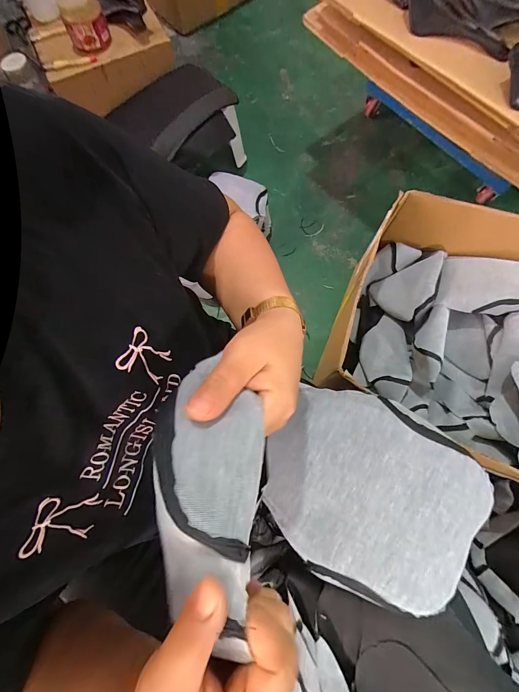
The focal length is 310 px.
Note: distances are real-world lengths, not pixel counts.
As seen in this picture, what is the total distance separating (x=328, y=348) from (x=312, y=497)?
1.660ft

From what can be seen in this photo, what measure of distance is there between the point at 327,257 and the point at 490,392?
52.5 centimetres

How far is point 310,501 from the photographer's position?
1.168ft

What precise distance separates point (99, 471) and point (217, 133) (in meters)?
0.865

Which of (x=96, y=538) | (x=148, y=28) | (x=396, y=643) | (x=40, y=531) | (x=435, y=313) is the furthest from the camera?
(x=148, y=28)

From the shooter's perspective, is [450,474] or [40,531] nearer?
[40,531]

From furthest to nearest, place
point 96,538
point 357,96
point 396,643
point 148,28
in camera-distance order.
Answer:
point 357,96, point 148,28, point 396,643, point 96,538

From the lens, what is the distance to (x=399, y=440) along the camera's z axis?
0.347m

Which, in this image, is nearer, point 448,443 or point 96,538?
point 96,538

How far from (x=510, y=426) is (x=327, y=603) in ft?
1.498

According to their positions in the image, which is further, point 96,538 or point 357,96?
point 357,96

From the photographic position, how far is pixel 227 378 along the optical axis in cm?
20.1

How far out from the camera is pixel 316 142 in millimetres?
1015

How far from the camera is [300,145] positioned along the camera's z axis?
102.6 cm

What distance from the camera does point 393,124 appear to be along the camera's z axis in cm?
97.5

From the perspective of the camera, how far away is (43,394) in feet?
0.630

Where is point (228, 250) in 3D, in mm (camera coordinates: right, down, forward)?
(-33, -101, 321)

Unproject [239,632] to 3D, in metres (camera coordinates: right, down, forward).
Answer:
(-0.011, 0.148, 0.168)

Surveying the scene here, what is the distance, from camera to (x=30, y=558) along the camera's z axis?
0.210 meters

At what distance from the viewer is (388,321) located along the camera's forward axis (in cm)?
75.5

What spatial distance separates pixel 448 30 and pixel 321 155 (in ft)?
1.776

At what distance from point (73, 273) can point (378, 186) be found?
1.161m

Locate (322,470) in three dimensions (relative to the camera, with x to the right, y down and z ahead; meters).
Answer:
(0.069, 0.137, 0.354)
